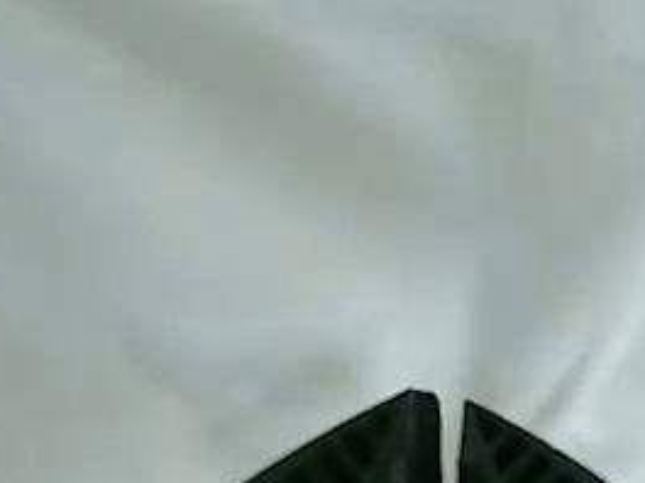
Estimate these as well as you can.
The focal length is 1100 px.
* **point column 443, row 303 depth from viewpoint:** 6 inches
* **point column 616, row 298 range from camera:** 6 inches
* **farther from viewpoint point column 331, row 364 vs point column 350, row 457:** point column 331, row 364
* **distance from camera to point column 406, row 215:** 6 inches
* **true distance point column 350, row 457 to point column 331, row 364:** 2 inches
